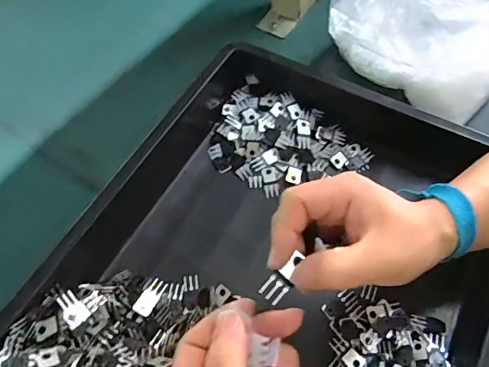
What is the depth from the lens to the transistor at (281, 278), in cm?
27.6
